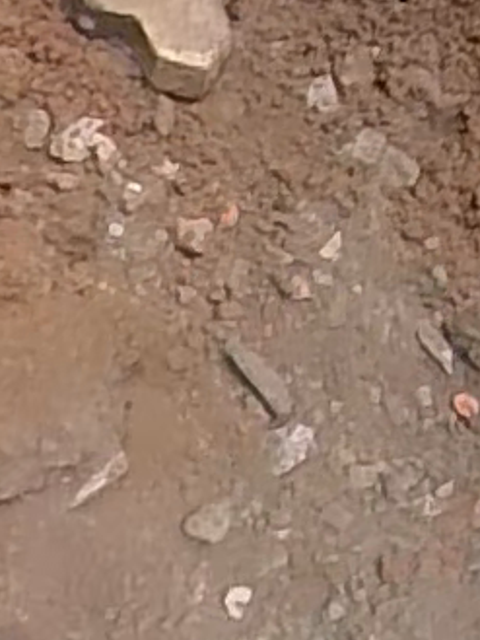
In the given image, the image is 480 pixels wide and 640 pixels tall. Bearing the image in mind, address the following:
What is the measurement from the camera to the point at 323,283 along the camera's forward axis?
3.587ft

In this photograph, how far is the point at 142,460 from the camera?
1005 mm

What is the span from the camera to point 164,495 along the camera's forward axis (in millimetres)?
997

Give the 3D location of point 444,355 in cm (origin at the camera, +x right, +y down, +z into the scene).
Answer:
(20.1, 3.4, 111.4)

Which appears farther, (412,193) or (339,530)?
(412,193)

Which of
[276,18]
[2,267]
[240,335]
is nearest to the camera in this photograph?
[2,267]

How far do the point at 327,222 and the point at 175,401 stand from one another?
235 mm

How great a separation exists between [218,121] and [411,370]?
31.0 centimetres

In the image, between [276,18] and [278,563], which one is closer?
[278,563]

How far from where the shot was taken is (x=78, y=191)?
1.067 metres

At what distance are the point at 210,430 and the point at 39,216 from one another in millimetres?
250

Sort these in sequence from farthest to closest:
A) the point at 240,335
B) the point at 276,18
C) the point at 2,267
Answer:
the point at 276,18 → the point at 240,335 → the point at 2,267

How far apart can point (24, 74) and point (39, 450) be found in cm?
39.6

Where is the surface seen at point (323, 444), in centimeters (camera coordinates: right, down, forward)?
(7.8, 11.5, 105.8)

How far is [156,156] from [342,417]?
30.6 centimetres

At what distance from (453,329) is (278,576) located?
1.015 feet

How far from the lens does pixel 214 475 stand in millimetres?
1014

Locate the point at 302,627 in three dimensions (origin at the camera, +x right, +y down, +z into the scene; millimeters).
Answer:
(53, 258, 967)

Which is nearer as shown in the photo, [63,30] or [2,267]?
[2,267]

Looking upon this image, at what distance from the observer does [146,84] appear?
3.597 ft

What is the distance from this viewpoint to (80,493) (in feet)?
3.136

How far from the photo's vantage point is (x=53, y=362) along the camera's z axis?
94.3 centimetres

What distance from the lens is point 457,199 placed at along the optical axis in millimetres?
1156
